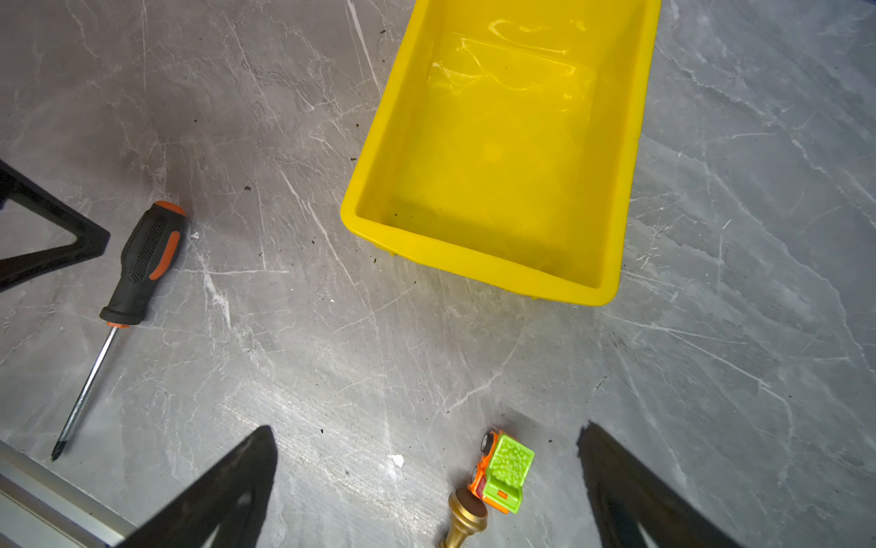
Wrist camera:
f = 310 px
The vertical component of the yellow bin @ (491, 183)'s offset from the gripper axis, in the wrist image, is 2.9 cm up.
The horizontal offset in the image from the tool tip to the screwdriver @ (150, 252) is 22.4 cm left.
The along-axis distance from the fingertips to the yellow bin @ (491, 183) works out to 21.9 cm.
In the gripper's forward direction, the gap from the tips to the screwdriver @ (150, 252) measures 16.0 cm.
Laterally, the yellow bin @ (491, 183) lies away from the gripper tips by 5.3 cm right.
